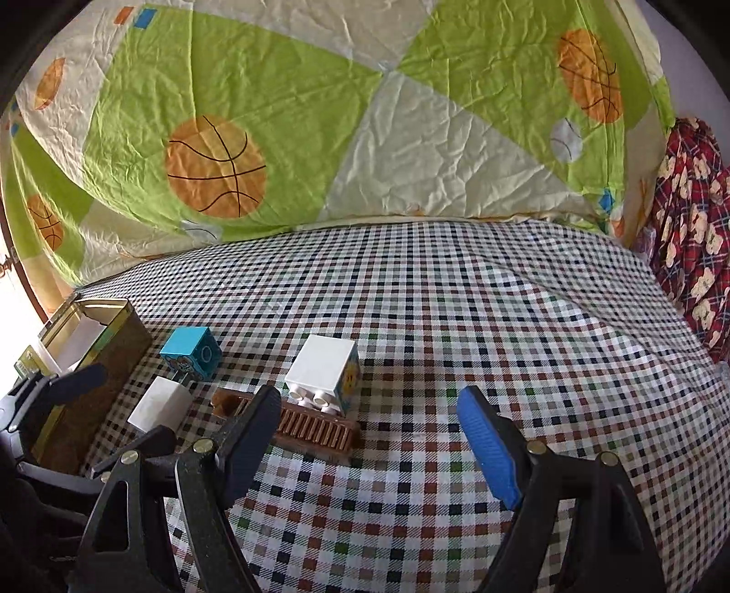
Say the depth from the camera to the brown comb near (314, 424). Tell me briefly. The camera is 0.143 m from the brown comb near (314, 424).
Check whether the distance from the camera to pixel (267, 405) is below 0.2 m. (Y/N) Y
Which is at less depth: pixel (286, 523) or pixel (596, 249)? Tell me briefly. Pixel (286, 523), by the look of it.
